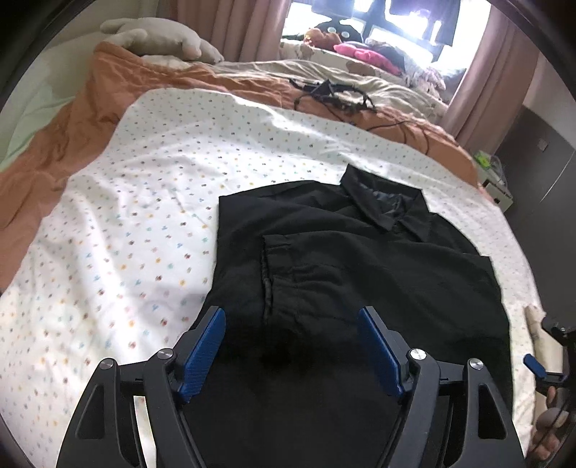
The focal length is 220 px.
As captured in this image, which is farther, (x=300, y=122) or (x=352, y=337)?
(x=300, y=122)

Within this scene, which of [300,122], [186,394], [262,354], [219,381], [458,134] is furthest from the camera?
[458,134]

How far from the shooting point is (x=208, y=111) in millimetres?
408

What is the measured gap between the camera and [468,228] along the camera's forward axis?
0.42 meters

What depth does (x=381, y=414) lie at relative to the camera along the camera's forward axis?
0.536ft

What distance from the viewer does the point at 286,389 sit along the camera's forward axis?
6.68 inches

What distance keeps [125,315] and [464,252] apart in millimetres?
521

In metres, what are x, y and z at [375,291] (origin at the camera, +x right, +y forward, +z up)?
(0.101, 0.244, -0.049)

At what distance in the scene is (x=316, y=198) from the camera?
32.6 cm

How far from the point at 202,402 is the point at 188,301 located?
0.11m

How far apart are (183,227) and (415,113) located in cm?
90.3

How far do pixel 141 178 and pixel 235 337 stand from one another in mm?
316

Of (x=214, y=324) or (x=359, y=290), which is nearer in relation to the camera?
(x=214, y=324)

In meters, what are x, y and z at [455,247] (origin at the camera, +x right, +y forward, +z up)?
(0.324, 0.346, 0.005)

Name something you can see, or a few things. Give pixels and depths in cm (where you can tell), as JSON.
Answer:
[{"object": "grey plush toy", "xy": [162, 39]}, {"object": "white flower-dotted sheet", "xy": [143, 201], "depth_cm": 27.9}, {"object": "black collared shirt", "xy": [360, 259], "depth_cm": 26.5}, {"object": "orange blanket", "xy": [107, 90]}]

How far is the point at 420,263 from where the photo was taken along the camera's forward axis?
29.3 centimetres

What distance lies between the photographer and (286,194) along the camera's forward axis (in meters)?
0.33

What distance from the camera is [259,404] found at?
156 mm
